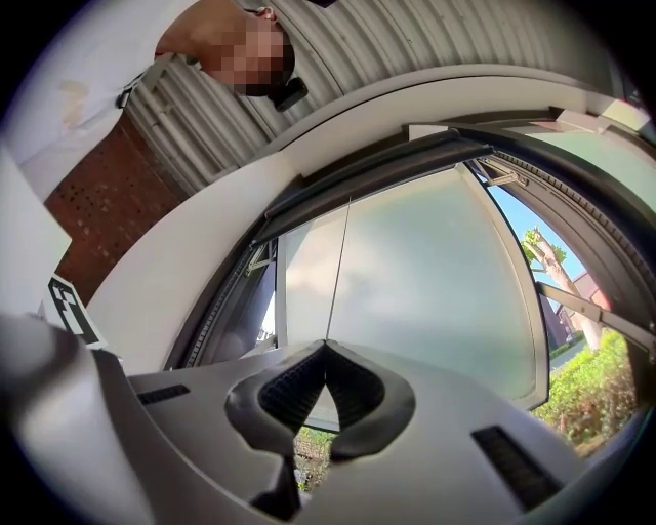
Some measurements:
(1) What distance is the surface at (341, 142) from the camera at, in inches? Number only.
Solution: 38.3
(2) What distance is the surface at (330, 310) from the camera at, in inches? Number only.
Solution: 19.2
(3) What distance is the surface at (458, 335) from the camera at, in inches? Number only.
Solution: 11.4
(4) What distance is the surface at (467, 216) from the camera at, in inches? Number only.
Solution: 14.1
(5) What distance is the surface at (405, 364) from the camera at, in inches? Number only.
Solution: 12.9
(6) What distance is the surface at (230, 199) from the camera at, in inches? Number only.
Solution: 22.1
